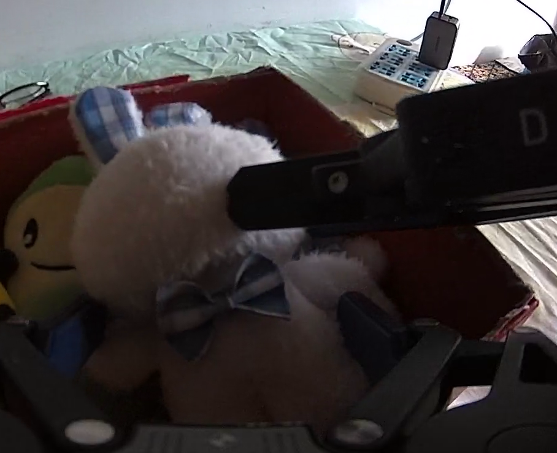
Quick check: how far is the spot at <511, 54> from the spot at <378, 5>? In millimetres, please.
605
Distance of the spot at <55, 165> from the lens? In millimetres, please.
187
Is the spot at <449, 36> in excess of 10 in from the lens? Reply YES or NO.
YES
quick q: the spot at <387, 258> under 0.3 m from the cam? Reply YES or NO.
YES
